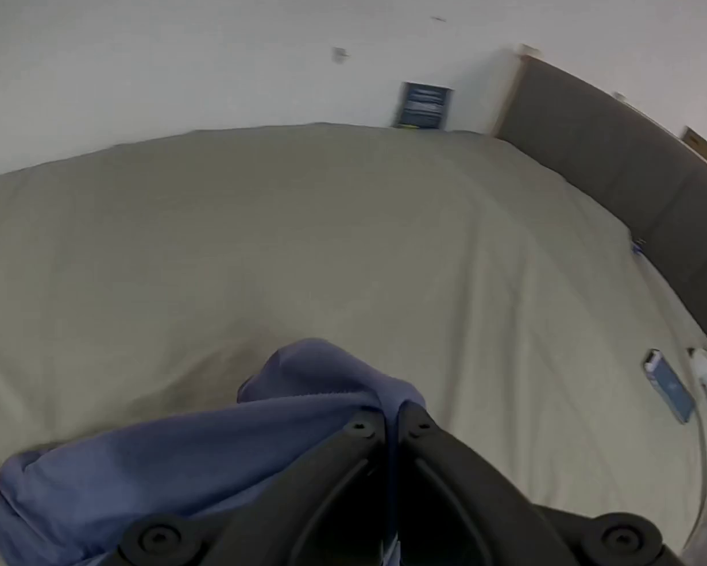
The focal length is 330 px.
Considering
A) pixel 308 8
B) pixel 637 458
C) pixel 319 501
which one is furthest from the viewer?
pixel 308 8

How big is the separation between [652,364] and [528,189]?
47.7 centimetres

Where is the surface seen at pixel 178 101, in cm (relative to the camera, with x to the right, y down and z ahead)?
(-44.5, -43.7, 65.7)

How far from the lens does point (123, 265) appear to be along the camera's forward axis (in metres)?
0.373

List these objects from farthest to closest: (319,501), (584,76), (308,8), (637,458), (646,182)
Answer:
(584,76)
(308,8)
(646,182)
(637,458)
(319,501)

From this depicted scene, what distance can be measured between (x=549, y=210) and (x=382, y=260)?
1.453 feet

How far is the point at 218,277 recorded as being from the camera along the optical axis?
389 millimetres

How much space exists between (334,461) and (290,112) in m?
0.903

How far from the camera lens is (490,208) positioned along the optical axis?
0.590 meters

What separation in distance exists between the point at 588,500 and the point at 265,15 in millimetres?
1055

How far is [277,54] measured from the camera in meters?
0.670

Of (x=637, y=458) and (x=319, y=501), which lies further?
(x=637, y=458)

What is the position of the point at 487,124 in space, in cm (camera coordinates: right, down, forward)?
(42.8, -51.3, 91.4)

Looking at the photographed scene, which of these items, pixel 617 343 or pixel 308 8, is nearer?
pixel 617 343

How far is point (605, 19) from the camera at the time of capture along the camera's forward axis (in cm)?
76.6

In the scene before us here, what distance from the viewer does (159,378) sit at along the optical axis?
28.8 cm

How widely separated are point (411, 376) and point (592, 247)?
0.511m

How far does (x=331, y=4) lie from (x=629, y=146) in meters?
0.790

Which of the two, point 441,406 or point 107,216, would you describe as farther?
point 107,216

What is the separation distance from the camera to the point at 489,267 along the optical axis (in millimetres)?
475

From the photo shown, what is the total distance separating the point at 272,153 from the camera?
63.5 centimetres

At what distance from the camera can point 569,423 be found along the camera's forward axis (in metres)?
0.318

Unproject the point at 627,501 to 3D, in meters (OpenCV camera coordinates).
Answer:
(0.327, 0.283, 0.246)
